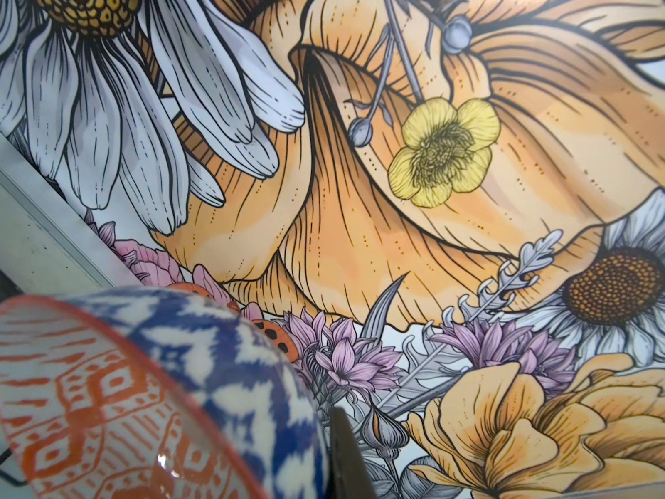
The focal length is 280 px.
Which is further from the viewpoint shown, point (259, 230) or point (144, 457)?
point (259, 230)

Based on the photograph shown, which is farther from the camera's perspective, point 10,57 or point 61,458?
point 10,57

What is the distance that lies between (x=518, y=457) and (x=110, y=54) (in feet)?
1.474

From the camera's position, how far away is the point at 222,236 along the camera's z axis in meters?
0.221

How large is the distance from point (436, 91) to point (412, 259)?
99 mm

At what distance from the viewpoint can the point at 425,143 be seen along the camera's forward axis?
17.8 centimetres

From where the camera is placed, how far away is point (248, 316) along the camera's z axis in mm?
249

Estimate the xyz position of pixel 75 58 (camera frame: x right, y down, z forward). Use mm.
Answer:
(-175, -122, 186)

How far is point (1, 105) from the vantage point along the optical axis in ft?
0.681

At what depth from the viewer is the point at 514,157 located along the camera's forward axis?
0.175 m

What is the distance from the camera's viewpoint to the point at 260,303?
0.242 metres

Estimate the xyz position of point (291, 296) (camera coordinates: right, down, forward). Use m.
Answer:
(-0.036, 0.038, 0.234)

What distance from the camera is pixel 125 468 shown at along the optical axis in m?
0.103

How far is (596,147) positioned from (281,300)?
0.734 ft

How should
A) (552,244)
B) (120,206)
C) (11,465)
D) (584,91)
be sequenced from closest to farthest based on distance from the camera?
(11,465) < (584,91) < (552,244) < (120,206)

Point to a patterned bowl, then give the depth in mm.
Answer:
[119, 401], 102 mm

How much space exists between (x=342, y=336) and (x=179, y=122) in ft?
0.649

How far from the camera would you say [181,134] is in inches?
7.71
